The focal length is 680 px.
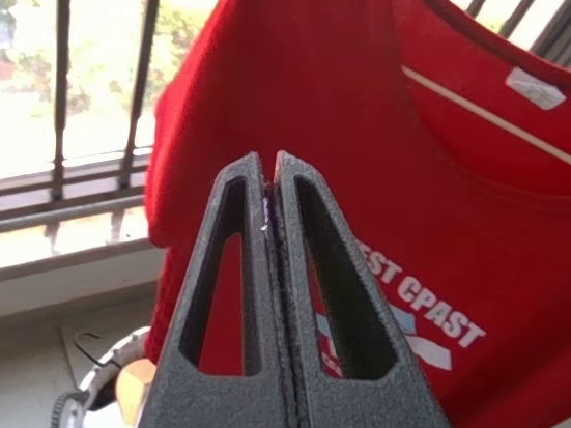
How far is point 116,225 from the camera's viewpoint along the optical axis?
131.3 centimetres

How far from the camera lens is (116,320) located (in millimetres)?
1486

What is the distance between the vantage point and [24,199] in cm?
122.6

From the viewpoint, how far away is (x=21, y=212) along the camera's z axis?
1.218m

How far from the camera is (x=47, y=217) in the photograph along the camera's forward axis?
4.056 feet
